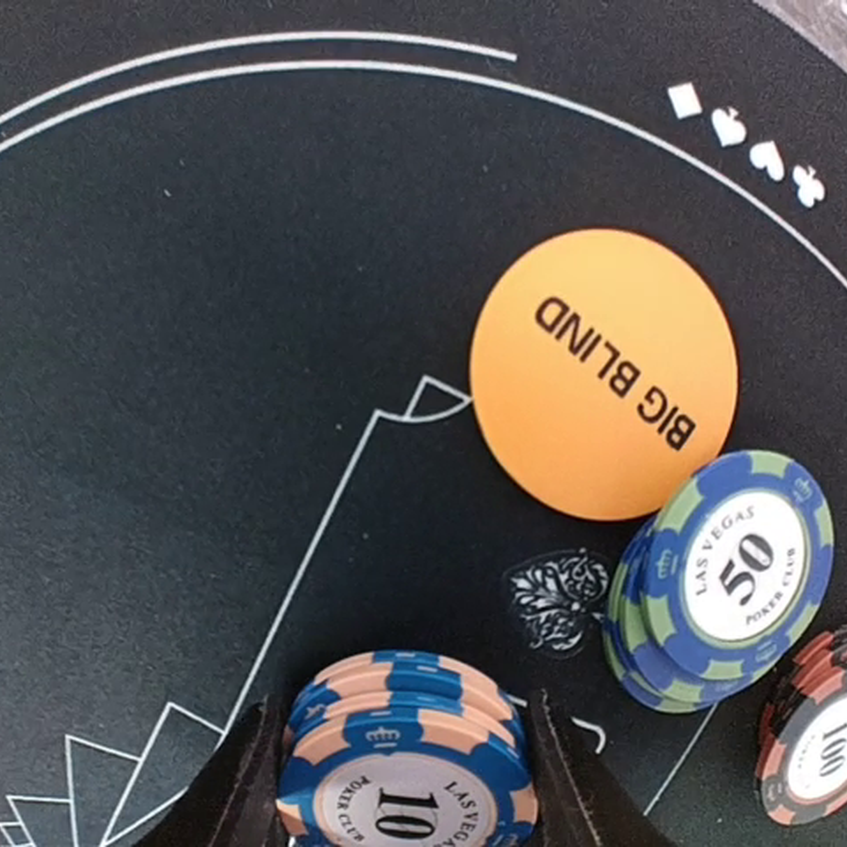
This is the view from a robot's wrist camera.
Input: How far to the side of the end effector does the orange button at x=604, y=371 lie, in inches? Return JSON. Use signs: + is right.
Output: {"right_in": 1.3}
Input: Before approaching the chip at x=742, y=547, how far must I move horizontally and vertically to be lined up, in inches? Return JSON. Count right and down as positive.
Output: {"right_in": 2.2, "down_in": -1.2}
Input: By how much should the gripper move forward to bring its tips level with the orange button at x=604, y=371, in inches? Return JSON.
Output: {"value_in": 1.1}
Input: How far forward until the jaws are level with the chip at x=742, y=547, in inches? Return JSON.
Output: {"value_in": 0.3}
